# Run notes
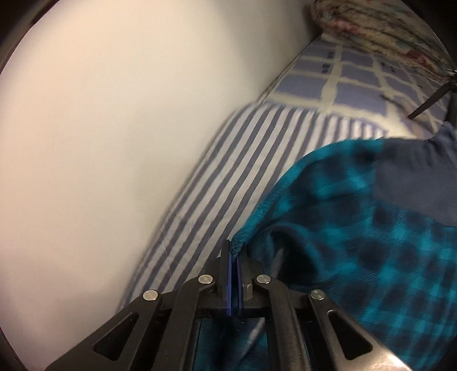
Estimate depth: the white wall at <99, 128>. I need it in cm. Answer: Approximately 17.3 cm.
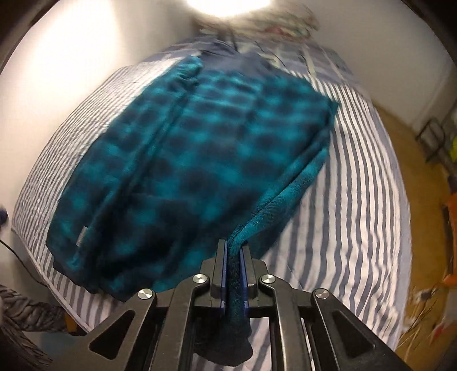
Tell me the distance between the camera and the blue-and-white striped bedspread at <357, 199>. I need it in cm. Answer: Approximately 22.7 cm.
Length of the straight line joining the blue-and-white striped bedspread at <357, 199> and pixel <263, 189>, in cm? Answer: Approximately 16.3 cm.
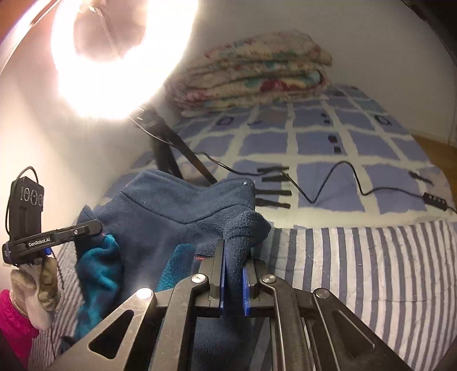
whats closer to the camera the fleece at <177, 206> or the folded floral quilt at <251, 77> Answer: The fleece.
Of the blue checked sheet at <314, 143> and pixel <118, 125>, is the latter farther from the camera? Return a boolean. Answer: True
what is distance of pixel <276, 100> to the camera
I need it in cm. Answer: Approximately 64.2 cm.
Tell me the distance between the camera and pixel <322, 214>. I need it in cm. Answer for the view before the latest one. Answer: Approximately 21.9 cm.
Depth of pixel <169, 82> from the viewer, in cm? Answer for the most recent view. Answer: Approximately 71.1 cm.
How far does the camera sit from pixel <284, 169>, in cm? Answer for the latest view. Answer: Approximately 33.3 cm.
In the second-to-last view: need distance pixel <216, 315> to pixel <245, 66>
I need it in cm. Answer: Approximately 54.9 cm.
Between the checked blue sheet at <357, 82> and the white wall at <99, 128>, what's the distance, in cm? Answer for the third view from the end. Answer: Approximately 53.8 cm.
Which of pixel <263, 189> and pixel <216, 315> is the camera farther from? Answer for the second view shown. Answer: Pixel <263, 189>.
